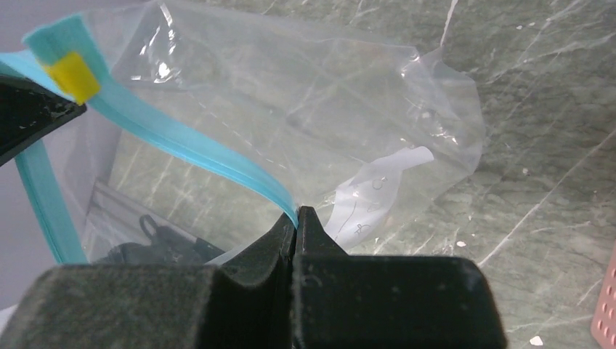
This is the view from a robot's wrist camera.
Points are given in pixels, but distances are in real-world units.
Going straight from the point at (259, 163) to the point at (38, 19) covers 0.38 metres.
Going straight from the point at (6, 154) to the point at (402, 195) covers 0.32 metres.
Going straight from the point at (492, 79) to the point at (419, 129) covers 0.09 metres.
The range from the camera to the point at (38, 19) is 0.45 metres.
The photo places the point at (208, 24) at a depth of 0.49 metres.
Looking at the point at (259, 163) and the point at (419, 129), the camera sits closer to the point at (419, 129).
